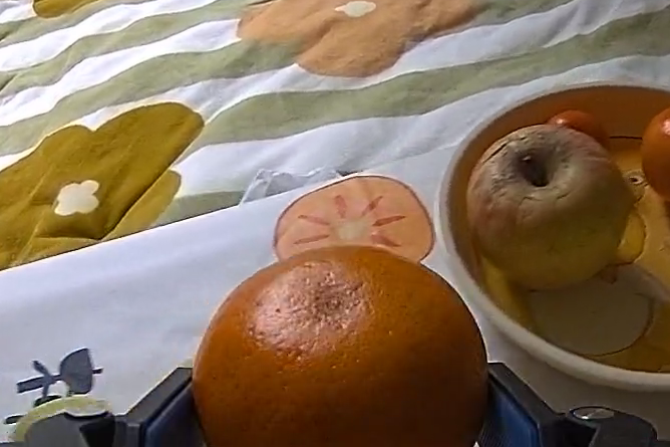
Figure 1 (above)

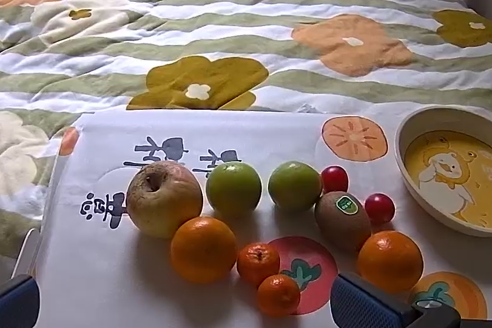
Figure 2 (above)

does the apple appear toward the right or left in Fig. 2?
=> Left.
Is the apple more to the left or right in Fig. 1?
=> Right.
